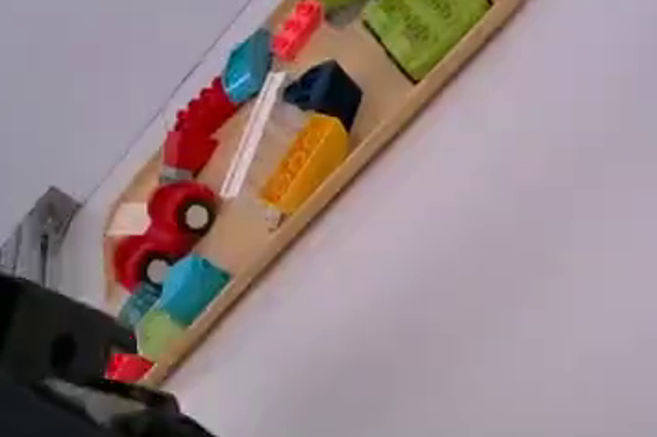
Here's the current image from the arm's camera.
(1) How long is it, the orange block seen at <304, 162>?
Solution: 6.2 centimetres.
(2) What's the orange block seen at <304, 162>'s width?
Solution: 2.7 centimetres.
(3) Find the depth of the orange block seen at <304, 162>.
Solution: 42.6 centimetres.
(4) Camera-to-green block seen at <424, 13> range?
Solution: 41.6 centimetres.
